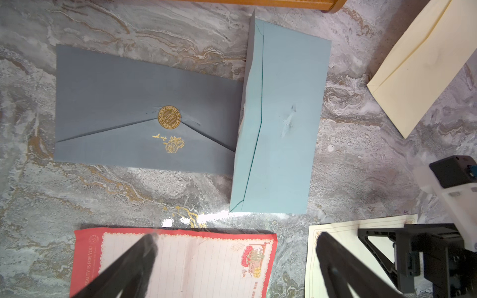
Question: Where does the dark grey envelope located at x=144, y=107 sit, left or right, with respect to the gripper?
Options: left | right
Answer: left

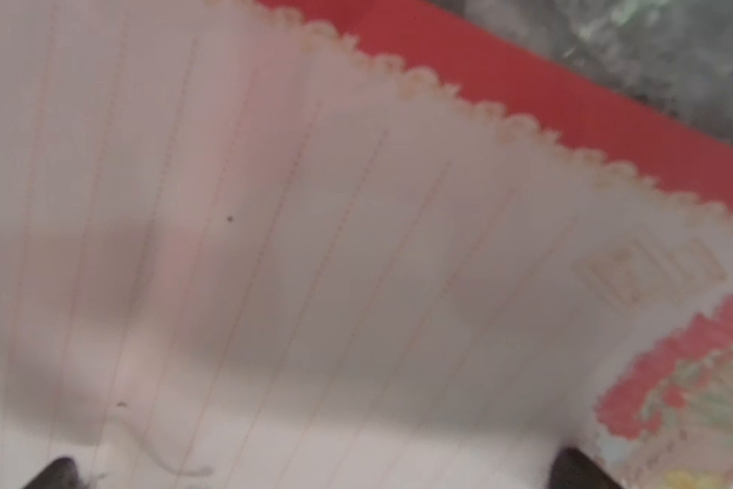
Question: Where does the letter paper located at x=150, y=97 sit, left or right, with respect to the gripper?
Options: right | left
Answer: left

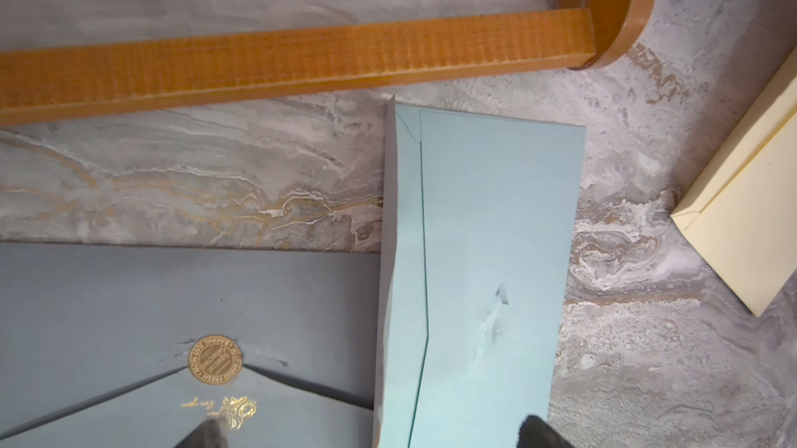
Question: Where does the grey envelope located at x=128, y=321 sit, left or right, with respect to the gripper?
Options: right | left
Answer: left

